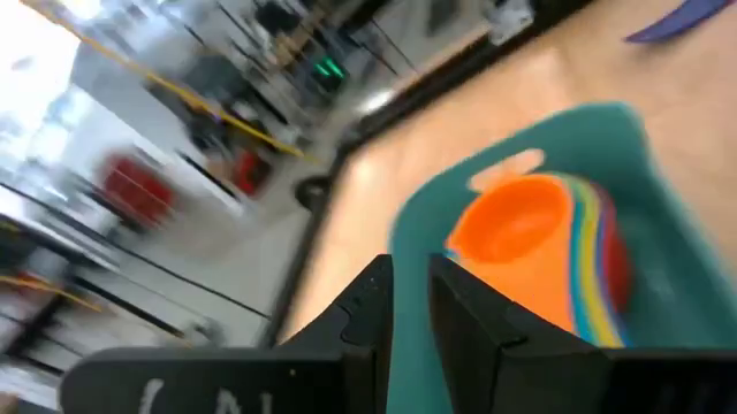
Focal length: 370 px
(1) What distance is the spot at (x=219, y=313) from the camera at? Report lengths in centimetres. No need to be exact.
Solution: Approx. 273 centimetres.
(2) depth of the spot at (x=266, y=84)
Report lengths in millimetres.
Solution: Approx. 3942 millimetres.
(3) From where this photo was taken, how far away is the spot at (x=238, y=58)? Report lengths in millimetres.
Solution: Approx. 3884 millimetres.
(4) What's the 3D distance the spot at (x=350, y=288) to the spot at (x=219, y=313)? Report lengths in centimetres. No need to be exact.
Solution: Approx. 296 centimetres.
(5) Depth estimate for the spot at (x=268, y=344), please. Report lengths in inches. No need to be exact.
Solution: Approx. 15 inches.
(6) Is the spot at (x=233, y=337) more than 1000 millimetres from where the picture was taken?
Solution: Yes.
